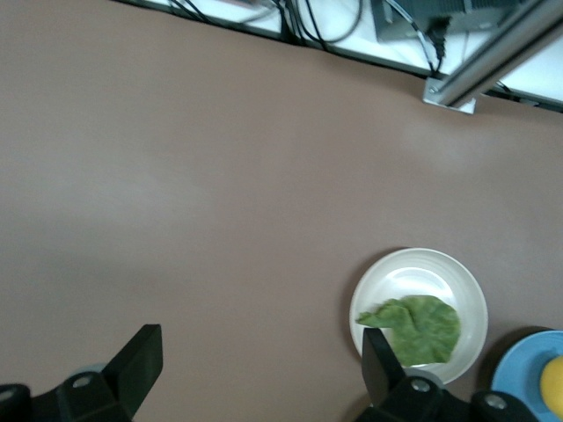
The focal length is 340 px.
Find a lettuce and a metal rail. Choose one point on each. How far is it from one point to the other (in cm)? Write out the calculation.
Lettuce: at (422, 327), depth ~ 48.7 cm
Metal rail: at (493, 53), depth ~ 37.5 cm
Gap across the image ~ 34.3 cm
Depth gap = 48.7 - 37.5 = 11.2 cm
Straight-line distance = sqrt(gap across the image**2 + depth gap**2) = sqrt(34.3**2 + 11.2**2) = 36.1 cm
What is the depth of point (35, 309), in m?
0.492
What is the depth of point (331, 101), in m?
0.527
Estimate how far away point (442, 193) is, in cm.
52.0
